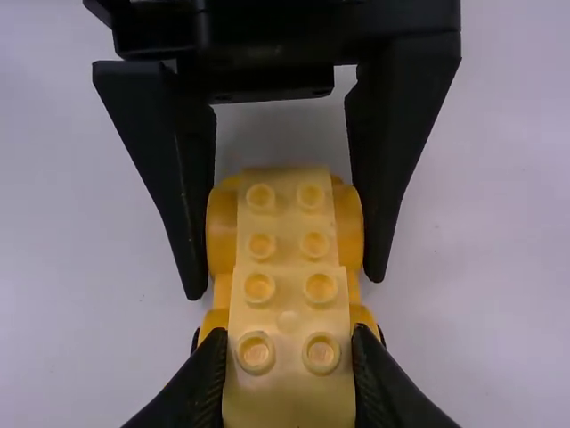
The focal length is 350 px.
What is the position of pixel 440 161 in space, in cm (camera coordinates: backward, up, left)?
(-17.0, 2.7, -7.5)

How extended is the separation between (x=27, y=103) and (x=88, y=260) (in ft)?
0.330

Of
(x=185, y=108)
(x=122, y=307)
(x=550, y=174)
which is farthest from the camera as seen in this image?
(x=550, y=174)

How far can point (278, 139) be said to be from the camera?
175mm

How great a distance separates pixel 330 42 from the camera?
0.089m

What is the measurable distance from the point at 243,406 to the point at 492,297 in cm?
11.3

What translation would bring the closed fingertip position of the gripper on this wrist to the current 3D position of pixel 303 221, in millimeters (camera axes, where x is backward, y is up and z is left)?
(-13, 34, -5)

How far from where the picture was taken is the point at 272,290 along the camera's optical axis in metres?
0.090

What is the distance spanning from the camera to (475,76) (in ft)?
0.638

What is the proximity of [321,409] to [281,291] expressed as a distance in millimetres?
29

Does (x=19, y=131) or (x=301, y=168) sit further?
(x=19, y=131)

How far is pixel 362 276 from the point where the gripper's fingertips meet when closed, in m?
0.059

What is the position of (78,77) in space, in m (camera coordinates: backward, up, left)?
(-0.191, 0.078, 0.114)

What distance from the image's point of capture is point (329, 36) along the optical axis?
0.087 meters

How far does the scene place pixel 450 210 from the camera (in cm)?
15.9

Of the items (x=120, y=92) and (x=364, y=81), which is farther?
(x=364, y=81)

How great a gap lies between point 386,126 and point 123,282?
117 mm

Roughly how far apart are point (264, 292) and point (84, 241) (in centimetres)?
10.0

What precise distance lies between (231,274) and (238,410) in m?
0.043

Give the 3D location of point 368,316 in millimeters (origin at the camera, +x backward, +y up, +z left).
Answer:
(-105, -30, -25)

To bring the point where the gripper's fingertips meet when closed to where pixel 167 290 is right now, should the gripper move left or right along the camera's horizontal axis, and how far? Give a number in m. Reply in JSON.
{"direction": "left", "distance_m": 0.049}

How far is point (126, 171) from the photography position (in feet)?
0.542

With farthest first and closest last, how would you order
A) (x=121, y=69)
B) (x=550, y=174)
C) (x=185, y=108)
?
1. (x=550, y=174)
2. (x=185, y=108)
3. (x=121, y=69)

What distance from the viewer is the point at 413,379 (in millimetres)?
129

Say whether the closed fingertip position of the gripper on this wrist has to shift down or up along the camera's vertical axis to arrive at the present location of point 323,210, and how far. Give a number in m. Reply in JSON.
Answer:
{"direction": "up", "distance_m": 0.037}

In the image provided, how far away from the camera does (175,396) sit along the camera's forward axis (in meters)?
0.060

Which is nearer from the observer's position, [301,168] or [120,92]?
[120,92]
